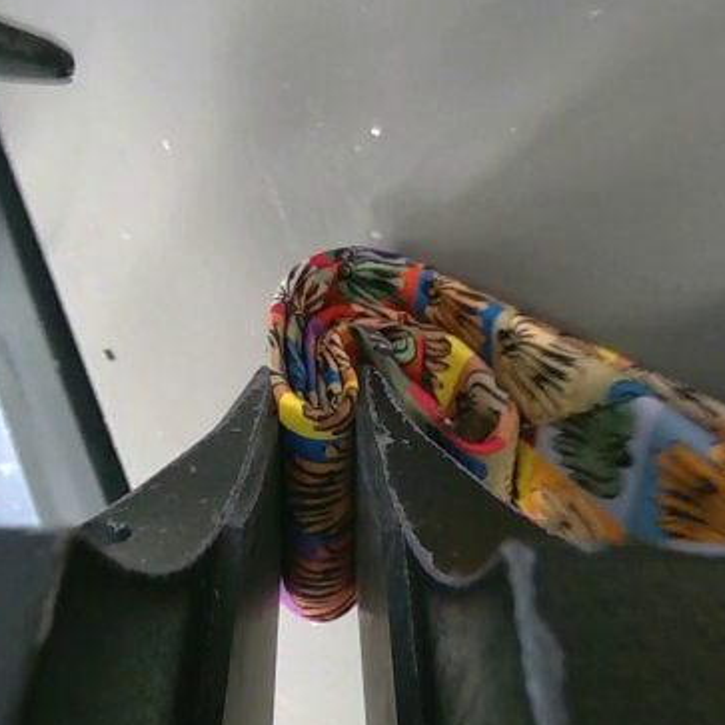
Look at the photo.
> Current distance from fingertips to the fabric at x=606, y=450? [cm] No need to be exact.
Roughly 6 cm.
